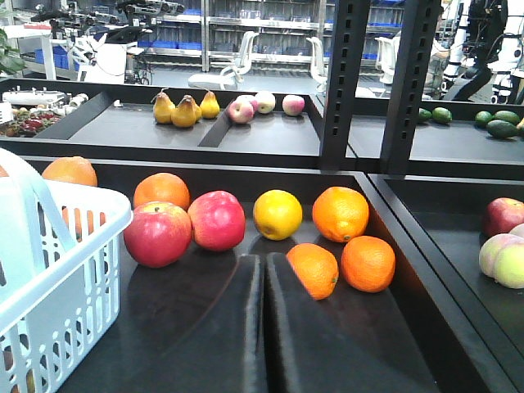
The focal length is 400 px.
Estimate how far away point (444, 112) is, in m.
1.39
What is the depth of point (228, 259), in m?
0.61
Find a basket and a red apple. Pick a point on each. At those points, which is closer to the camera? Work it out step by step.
Basket: at (59, 280), depth ≈ 32.6 cm
Red apple: at (215, 213), depth ≈ 58.7 cm
Compare the depths: 32.6 < 58.7
Closer: basket
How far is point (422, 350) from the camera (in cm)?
47.4
